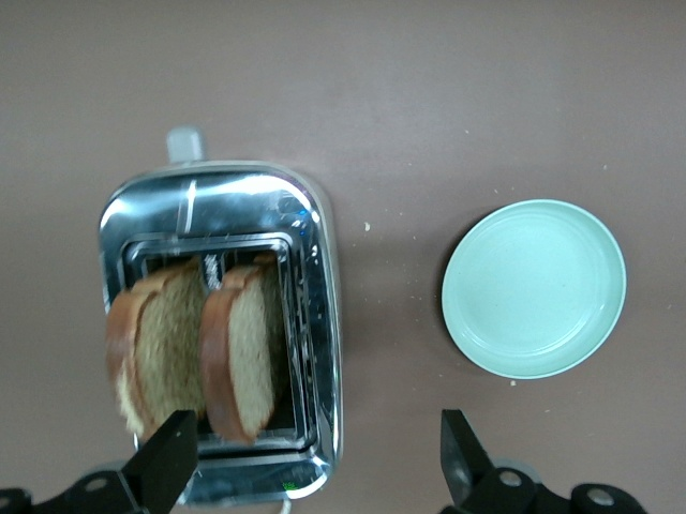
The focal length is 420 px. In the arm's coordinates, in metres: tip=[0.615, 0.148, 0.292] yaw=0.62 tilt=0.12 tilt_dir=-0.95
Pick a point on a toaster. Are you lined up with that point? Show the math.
Toaster: at (323, 320)
Where the gripper would land: (331, 316)
Offset right in the image ~ -0.005 m
Offset up in the image ~ -0.002 m
Image right, in the arm's axes = (cos(yaw), sin(yaw)) = (cos(0.62), sin(0.62)) = (0.814, 0.581)
Image up, in the arm's axes = (-sin(yaw), cos(yaw)) = (-0.581, 0.814)
Move = offset right * image right + offset up * image up = -0.005 * (0.814, 0.581) + (-0.002) * (-0.581, 0.814) = (-0.003, -0.005) m
Target = tip + move = (0.615, 0.148) + (-0.003, -0.005) = (0.612, 0.143) m
Distance to move = sqrt((-0.003)**2 + (-0.005)**2) = 0.006 m
Lined up (within 0.02 m)? 0.006 < 0.02, so yes
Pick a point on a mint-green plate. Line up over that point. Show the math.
Mint-green plate: at (535, 287)
Where the gripper would land: (331, 316)
Offset right in the image ~ 0.220 m
Offset up in the image ~ -0.032 m, ignoring height (the point only appears above the landing spot because of the viewpoint)
Image right, in the arm's axes = (cos(yaw), sin(yaw)) = (cos(0.62), sin(0.62)) = (0.814, 0.581)
Image up, in the arm's axes = (-sin(yaw), cos(yaw)) = (-0.581, 0.814)
Move = offset right * image right + offset up * image up = 0.220 * (0.814, 0.581) + (-0.032) * (-0.581, 0.814) = (0.198, 0.102) m
Target = tip + move = (0.615, 0.148) + (0.198, 0.102) = (0.813, 0.250) m
Distance to move = sqrt(0.198**2 + 0.102**2) = 0.223 m
Already lined up (within 0.02 m)? 0.223 >= 0.02, so no
